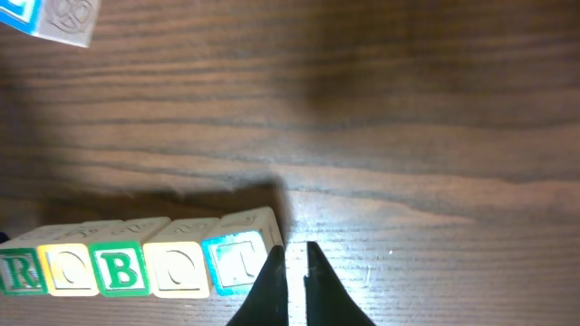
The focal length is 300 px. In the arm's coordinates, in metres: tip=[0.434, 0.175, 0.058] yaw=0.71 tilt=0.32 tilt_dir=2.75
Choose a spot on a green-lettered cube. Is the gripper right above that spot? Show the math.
Green-lettered cube: pixel (23, 282)
Spot straight below the gripper: (305, 210)
Gap right in the picture ≈ -0.148 m
Gap up in the picture ≈ -0.039 m
Picture right, in the arm's axes = (cos(yaw), sin(yaw)) = (cos(0.71), sin(0.71)) = (0.758, 0.652)
Picture up, in the arm's axes = (-sin(yaw), cos(yaw)) = (-0.652, 0.758)
Move = gap right * picture right + gap up * picture up = -0.148 * (0.758, 0.652) + (-0.039) * (-0.652, 0.758) = (-0.087, -0.126) m
New position = tip + move = (0.434, 0.175) + (-0.087, -0.126) = (0.347, 0.049) m
Distance to move = sqrt((-0.087)^2 + (-0.126)^2) = 0.153 m
Lined up (within 0.02 m)? 0.153 >= 0.02, so no
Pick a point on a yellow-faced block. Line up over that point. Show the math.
Yellow-faced block: pixel (179, 279)
Spot straight below the gripper: (305, 210)
Gap right in the picture ≈ -0.057 m
Gap up in the picture ≈ -0.028 m
Picture right, in the arm's axes = (cos(yaw), sin(yaw)) = (cos(0.71), sin(0.71)) = (0.758, 0.652)
Picture up, in the arm's axes = (-sin(yaw), cos(yaw)) = (-0.652, 0.758)
Move = gap right * picture right + gap up * picture up = -0.057 * (0.758, 0.652) + (-0.028) * (-0.652, 0.758) = (-0.025, -0.058) m
New position = tip + move = (0.434, 0.175) + (-0.025, -0.058) = (0.409, 0.117) m
Distance to move = sqrt((-0.025)^2 + (-0.058)^2) = 0.063 m
Lined up to begin with (within 0.02 m)? 0.063 >= 0.02, so no
